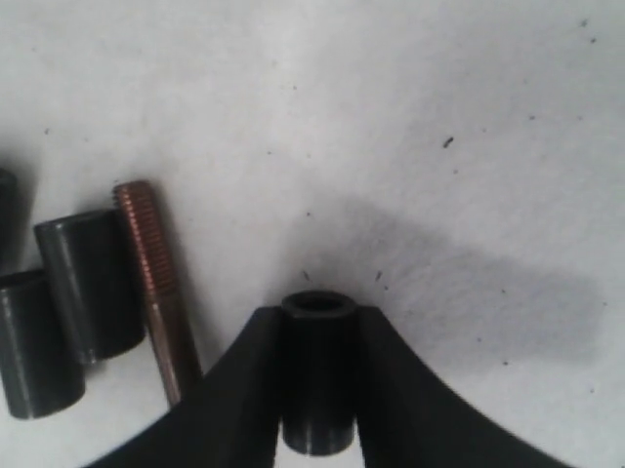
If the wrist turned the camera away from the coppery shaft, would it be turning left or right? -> Right
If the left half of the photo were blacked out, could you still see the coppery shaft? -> No
